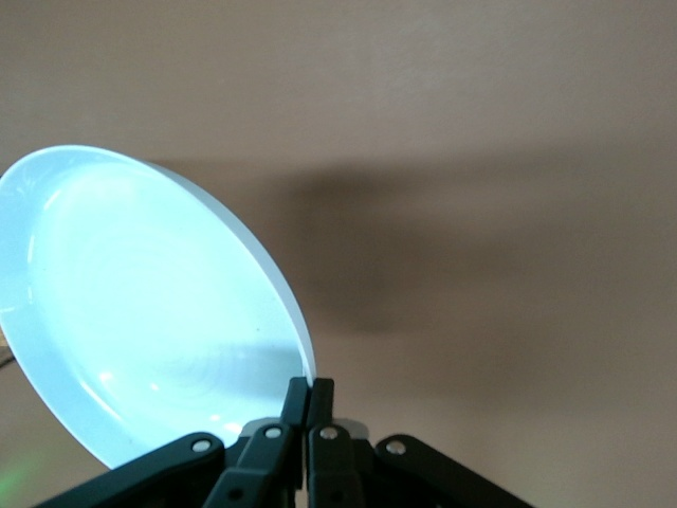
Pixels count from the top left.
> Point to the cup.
I'd need a view that shows the cup, and this one doesn't.
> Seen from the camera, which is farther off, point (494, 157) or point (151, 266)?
point (494, 157)
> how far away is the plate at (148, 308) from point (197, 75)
34.4 cm
